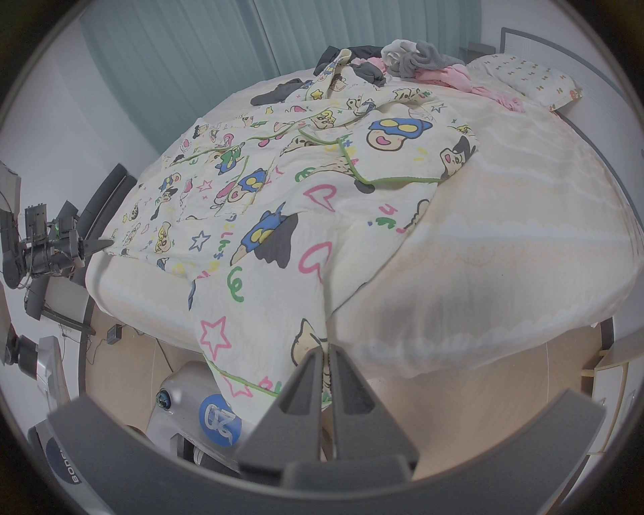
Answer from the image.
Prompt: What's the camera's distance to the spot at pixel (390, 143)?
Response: 4.5 inches

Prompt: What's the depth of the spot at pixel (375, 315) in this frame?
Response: 3.6 inches

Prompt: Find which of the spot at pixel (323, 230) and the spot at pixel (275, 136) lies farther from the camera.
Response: The spot at pixel (275, 136)

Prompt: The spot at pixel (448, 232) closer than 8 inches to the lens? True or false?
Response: True

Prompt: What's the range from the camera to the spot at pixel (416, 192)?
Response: 4.4 inches

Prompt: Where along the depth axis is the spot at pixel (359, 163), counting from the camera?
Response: 4.6 inches

